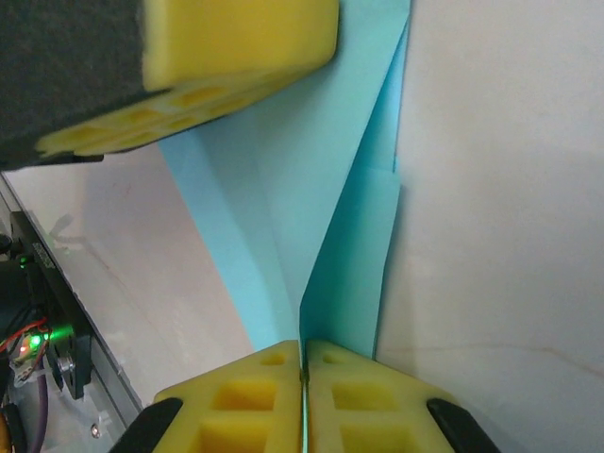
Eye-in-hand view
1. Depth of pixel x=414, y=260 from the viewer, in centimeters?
about 7.2 centimeters
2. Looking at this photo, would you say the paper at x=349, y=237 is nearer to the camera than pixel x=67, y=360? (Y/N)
Y
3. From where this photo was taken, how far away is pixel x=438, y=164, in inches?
about 2.6 inches
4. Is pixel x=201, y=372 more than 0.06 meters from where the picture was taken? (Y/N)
Y
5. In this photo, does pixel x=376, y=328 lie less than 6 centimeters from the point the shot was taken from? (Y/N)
N
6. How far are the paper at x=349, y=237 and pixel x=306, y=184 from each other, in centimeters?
about 1.8 centimeters
